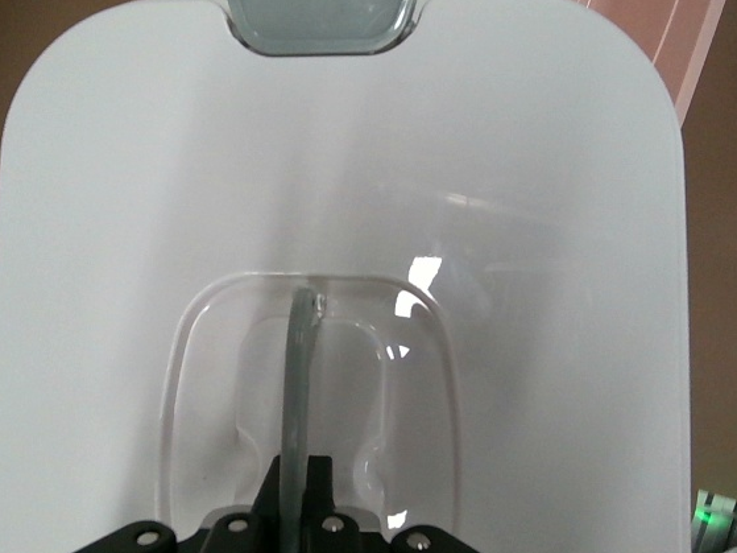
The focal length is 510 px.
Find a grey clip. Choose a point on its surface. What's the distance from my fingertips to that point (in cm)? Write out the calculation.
Where the fingertips would meet: at (299, 486), depth ≈ 16.4 cm
Grey clip: at (284, 11), depth ≈ 16.2 cm
Ahead = object depth − fingertip depth = 16.2 − 16.4 = -0.2 cm
Right of the fingertips ≈ -0.5 cm
Down from the fingertips ≈ -15.2 cm
Distance = √(ahead² + right² + down²) = √((-0.2)² + (-0.5)² + (-15.2)²) = 15.2 cm
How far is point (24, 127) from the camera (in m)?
0.17
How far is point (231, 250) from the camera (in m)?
0.17
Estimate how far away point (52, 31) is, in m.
0.41
